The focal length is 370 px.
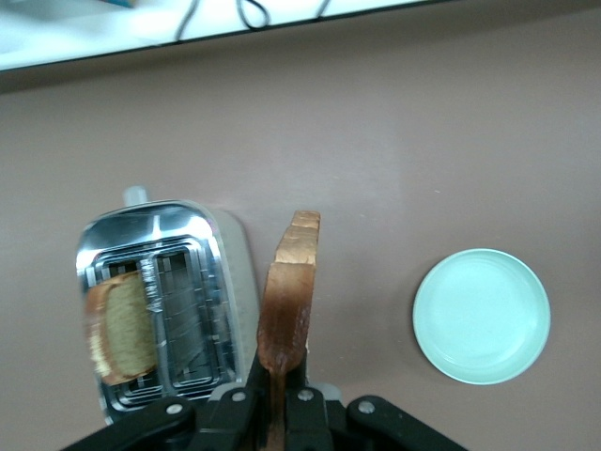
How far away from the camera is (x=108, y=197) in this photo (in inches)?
22.26

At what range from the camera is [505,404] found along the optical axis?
1.801 ft

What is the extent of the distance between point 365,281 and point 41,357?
517 mm

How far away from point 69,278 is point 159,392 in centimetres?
30.2

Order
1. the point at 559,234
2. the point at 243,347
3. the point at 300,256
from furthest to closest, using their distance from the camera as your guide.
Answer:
the point at 559,234 → the point at 243,347 → the point at 300,256

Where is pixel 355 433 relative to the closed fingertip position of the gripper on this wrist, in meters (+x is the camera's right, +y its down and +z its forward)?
(0.025, -0.003, -0.059)

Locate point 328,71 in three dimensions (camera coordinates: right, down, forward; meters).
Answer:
(0.038, -0.245, 0.564)

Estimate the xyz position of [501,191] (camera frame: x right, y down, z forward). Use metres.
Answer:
(0.304, -0.059, 0.555)

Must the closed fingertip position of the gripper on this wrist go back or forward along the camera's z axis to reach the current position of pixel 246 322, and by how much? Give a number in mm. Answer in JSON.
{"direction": "forward", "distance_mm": 269}

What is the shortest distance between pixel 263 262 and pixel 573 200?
0.485 meters

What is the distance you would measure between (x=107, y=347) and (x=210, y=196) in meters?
0.281

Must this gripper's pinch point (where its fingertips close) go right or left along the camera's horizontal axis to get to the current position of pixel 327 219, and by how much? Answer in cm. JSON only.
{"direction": "right", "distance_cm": 4.6}

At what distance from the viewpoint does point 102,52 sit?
0.573 metres

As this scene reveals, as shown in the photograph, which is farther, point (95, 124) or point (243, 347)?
point (95, 124)

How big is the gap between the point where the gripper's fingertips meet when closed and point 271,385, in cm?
2.9

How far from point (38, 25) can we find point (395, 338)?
745 millimetres

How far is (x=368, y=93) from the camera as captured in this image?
56.2 centimetres

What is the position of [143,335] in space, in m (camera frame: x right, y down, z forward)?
(-0.170, 0.112, 0.383)

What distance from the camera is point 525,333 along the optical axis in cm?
54.3

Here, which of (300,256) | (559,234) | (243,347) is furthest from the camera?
(559,234)

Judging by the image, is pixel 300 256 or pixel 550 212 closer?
pixel 300 256

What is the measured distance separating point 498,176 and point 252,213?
1.255ft

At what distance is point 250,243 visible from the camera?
1.839 feet

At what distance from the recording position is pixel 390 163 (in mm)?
559

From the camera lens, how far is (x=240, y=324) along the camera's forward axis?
401 mm

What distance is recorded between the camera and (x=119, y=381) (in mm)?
346

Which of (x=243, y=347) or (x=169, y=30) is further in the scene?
(x=169, y=30)
